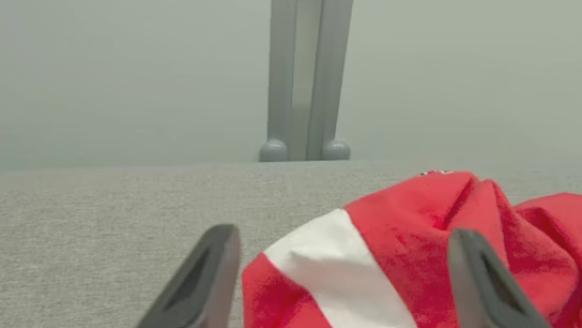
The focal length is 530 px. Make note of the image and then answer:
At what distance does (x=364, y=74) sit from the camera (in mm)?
703

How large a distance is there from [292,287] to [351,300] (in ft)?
0.07

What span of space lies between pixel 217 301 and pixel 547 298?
18.0 centimetres

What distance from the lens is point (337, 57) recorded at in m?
0.69

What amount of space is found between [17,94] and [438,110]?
21.40 inches

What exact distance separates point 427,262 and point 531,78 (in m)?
0.68

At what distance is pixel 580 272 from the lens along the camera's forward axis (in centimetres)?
22.7

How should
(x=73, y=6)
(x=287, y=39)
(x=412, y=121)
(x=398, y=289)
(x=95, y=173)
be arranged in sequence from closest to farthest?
(x=398, y=289) < (x=95, y=173) < (x=73, y=6) < (x=287, y=39) < (x=412, y=121)

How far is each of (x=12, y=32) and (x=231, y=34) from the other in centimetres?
23.9

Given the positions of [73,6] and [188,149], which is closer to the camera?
[73,6]

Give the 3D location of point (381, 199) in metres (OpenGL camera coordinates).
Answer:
(0.033, -0.013, -0.188)

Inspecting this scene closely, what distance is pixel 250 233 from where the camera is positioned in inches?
12.78

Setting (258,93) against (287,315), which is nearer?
(287,315)

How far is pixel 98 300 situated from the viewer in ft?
0.87

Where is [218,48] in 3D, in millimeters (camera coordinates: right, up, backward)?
(-86, 138, -656)

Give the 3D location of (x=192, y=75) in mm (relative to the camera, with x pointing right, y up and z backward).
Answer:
(-120, 108, -665)

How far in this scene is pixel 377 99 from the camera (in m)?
0.72

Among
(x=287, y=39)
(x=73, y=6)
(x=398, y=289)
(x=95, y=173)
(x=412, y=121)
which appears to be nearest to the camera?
(x=398, y=289)

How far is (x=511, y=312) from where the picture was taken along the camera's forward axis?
80 millimetres

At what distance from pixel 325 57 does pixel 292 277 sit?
53.9cm

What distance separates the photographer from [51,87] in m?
0.64

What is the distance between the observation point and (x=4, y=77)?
2.040 ft
